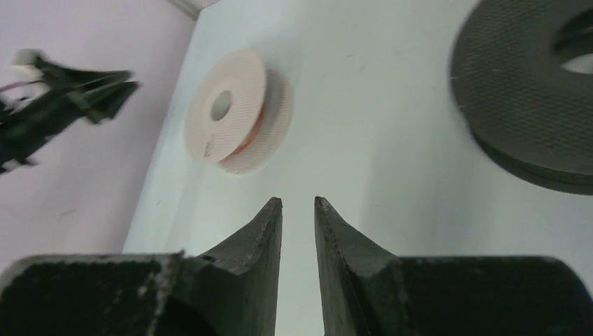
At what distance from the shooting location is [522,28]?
24.2 centimetres

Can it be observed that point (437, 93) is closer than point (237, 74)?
Yes

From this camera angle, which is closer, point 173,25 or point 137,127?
point 137,127

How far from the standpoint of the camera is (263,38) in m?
0.588

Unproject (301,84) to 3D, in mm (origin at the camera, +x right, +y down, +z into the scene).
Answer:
(4, -136, 483)

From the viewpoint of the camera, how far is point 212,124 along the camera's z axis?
1.600 feet

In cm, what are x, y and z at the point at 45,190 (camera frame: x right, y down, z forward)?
(-54.1, 4.6, 63.5)

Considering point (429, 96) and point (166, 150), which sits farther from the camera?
point (166, 150)

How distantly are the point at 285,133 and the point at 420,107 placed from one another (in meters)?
0.206

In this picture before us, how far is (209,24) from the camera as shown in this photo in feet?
2.495

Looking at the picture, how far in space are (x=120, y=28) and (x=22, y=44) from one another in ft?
0.649

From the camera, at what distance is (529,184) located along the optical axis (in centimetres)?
26.4

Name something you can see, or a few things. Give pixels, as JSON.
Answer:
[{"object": "reddish cable", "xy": [256, 130]}]

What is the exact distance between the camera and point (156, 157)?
731 mm

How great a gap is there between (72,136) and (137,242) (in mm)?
278

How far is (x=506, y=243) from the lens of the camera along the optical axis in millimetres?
261

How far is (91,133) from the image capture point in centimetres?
69.2

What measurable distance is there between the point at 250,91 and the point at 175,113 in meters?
0.364
